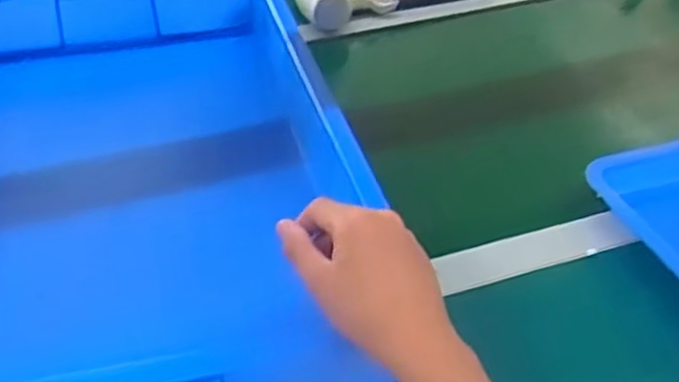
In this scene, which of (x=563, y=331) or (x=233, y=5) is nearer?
(x=563, y=331)

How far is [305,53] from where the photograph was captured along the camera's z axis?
0.774m

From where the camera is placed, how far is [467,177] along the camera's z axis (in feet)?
3.540

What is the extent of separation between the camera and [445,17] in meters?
1.073

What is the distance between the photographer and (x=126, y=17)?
915 mm

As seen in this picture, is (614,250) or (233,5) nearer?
(614,250)

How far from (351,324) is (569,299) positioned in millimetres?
333

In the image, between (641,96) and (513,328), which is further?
(641,96)

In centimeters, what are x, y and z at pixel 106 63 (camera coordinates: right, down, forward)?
(-30.8, -16.8, 94.6)

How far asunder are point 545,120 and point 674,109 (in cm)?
16.0

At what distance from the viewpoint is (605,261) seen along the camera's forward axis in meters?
0.693

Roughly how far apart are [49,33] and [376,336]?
649mm

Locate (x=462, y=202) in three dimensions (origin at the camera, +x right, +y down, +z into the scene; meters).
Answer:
(0.173, 0.016, 1.083)

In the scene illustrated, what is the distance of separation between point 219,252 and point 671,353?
424mm

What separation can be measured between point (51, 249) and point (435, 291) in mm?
441

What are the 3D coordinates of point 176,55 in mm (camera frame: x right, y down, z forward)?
(-218, -181, 966)

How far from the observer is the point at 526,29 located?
1073 mm

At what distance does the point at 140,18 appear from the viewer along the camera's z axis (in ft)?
3.016

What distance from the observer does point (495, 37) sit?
1091 mm

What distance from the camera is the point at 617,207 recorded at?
710mm

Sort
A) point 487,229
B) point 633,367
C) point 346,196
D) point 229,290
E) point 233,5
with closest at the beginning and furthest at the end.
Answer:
point 346,196
point 633,367
point 229,290
point 233,5
point 487,229

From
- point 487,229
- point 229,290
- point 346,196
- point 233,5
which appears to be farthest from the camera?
point 487,229

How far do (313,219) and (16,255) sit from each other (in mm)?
373
